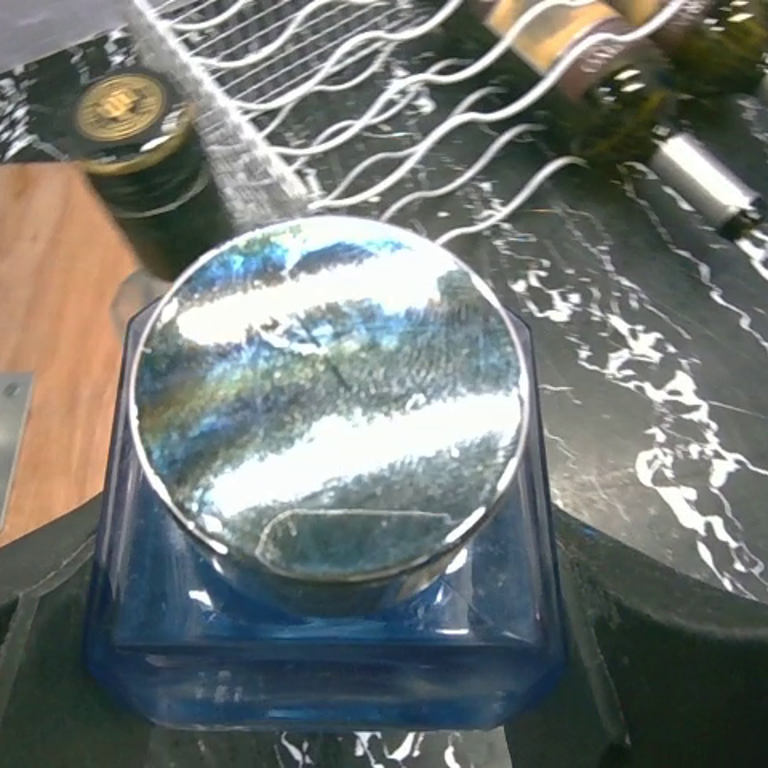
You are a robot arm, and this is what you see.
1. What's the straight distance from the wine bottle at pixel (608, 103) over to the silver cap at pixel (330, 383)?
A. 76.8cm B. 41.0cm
B
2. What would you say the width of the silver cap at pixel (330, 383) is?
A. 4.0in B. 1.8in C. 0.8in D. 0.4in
B
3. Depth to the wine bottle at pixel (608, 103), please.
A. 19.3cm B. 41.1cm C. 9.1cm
B
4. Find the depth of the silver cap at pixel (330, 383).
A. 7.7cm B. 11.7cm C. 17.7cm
A
